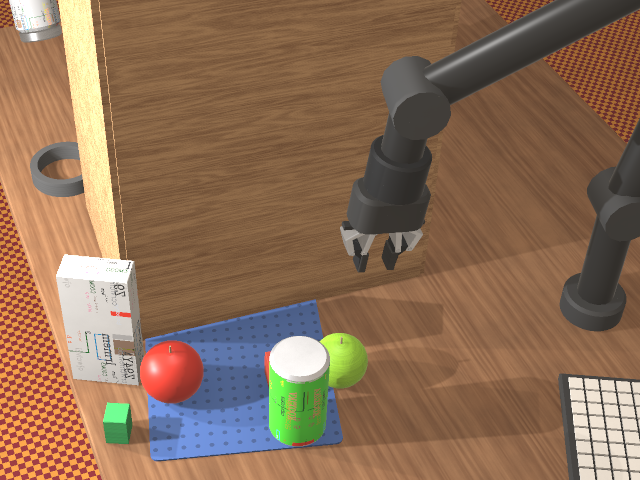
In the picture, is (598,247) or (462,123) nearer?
(598,247)

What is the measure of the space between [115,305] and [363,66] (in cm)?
38.1

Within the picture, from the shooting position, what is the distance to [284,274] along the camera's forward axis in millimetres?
1415

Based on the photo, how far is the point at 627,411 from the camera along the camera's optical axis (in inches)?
52.36

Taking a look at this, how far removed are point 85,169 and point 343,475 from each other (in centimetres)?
53.3

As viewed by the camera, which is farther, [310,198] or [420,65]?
[310,198]

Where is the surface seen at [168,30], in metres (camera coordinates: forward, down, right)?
(1.124, -0.208, -0.150)

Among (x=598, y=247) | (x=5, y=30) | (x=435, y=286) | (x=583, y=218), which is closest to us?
(x=598, y=247)

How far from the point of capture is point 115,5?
3.560 ft

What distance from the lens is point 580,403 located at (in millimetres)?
1336

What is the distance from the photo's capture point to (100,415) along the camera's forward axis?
4.326 ft

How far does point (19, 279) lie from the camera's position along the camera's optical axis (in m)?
2.627

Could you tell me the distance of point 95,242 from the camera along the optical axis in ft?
5.029

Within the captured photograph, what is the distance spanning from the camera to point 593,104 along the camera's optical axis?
3223 mm

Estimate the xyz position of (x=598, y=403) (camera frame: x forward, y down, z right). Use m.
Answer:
(1.341, 0.194, 0.330)

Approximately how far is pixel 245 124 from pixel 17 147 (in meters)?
0.573

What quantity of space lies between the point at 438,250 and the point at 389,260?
0.223m
